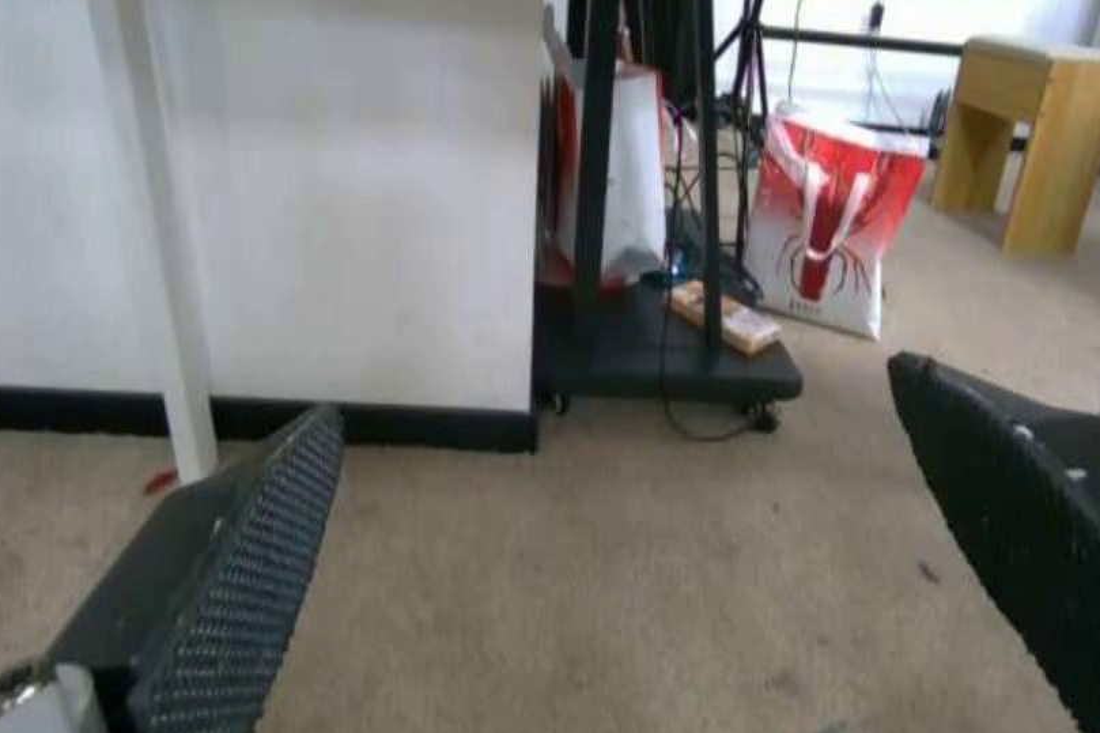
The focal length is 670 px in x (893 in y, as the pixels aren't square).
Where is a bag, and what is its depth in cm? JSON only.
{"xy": [839, 184], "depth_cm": 123.7}
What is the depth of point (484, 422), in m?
0.916
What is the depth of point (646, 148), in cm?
104.9
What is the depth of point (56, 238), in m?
0.811
